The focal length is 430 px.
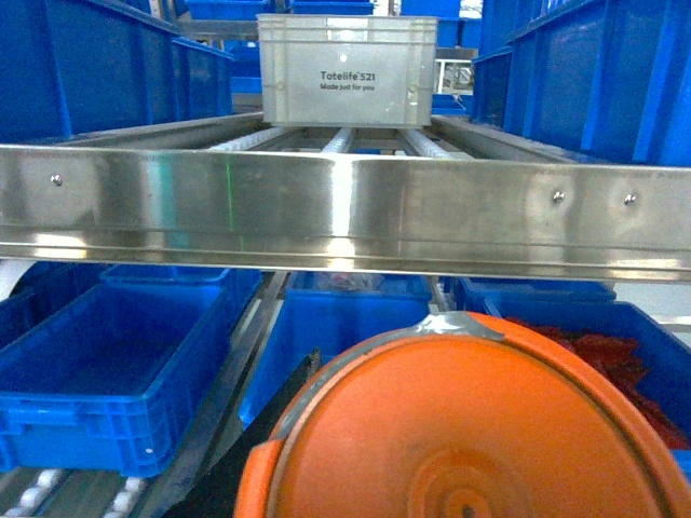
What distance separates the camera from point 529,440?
0.283ft

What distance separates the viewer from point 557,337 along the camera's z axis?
972 mm

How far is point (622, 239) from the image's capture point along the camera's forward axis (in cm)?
35.3

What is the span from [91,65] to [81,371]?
0.705m

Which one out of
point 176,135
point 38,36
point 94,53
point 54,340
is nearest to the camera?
point 38,36

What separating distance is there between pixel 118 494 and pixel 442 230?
26.76 inches

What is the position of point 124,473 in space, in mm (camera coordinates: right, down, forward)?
(-368, 329, 698)

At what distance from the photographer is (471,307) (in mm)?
1032

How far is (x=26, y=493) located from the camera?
0.677 metres

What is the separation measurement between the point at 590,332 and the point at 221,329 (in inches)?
33.76

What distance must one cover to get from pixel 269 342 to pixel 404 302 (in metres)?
0.336

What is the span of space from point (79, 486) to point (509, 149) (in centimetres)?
84.0

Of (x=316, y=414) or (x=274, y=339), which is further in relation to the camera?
(x=274, y=339)

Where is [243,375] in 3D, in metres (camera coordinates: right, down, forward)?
(-0.246, 0.238, 0.978)

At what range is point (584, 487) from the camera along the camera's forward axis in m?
0.081

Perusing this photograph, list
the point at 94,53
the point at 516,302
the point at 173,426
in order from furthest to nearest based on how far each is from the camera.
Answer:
the point at 516,302
the point at 173,426
the point at 94,53

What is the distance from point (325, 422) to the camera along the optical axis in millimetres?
89

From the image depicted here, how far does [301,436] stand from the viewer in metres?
0.088

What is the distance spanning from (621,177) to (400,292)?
2.308 feet

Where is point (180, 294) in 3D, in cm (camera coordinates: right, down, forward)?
(-40.7, 5.8, 102.9)

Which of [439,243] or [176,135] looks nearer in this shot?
[439,243]

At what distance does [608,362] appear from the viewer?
925 mm
